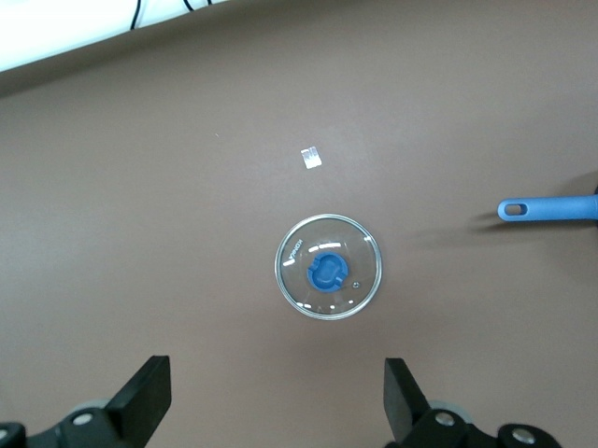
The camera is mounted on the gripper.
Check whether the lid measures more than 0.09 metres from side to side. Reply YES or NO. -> YES
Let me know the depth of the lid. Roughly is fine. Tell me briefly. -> Maybe 0.55 metres.
